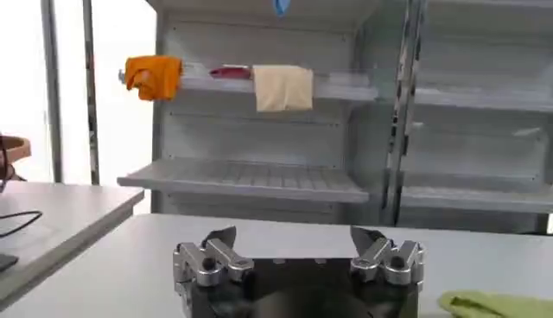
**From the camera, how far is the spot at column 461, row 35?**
About 1.32 meters

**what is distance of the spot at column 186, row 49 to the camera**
About 1.32 meters

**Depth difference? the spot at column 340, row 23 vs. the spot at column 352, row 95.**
About 0.32 meters

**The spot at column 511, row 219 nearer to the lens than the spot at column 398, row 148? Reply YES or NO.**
NO

